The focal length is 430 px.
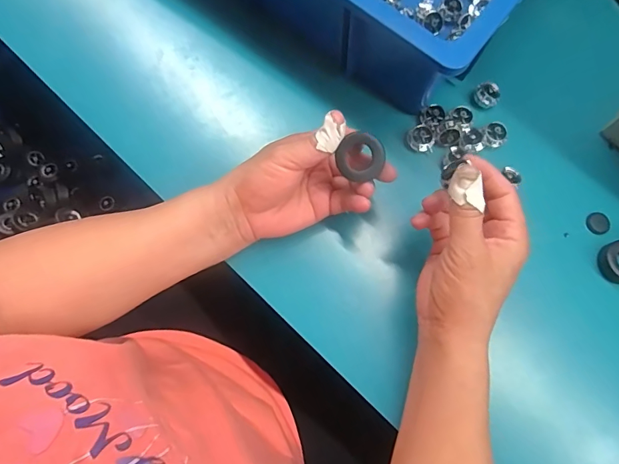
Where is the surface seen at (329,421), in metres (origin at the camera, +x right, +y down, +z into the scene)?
(0.024, 0.216, 0.488)

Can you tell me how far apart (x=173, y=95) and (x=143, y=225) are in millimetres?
155

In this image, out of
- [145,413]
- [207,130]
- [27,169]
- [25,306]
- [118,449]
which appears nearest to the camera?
[118,449]

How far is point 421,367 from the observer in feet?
1.01

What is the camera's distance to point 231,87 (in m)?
0.43

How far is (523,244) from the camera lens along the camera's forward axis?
0.30 metres

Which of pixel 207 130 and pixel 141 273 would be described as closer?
pixel 141 273

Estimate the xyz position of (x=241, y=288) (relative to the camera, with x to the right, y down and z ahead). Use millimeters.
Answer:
(-85, 71, 545)

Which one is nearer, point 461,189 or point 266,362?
point 461,189

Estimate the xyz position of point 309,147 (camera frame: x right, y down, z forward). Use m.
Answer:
(0.000, -0.063, 0.320)

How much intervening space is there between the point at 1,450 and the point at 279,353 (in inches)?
13.91

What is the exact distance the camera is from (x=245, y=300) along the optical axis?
21.47 inches

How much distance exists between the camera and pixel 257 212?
34.1 centimetres

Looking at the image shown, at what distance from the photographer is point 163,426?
277 millimetres

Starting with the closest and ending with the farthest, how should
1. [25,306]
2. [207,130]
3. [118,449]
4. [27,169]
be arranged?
[118,449]
[25,306]
[207,130]
[27,169]

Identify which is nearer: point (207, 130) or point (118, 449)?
point (118, 449)

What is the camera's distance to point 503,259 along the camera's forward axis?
29.3cm

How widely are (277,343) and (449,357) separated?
0.947ft

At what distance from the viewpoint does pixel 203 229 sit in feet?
1.11

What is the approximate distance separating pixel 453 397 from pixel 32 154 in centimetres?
68.1

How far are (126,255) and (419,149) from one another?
0.27 meters

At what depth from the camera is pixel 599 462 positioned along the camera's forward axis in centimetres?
40.4

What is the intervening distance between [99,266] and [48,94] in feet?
1.43
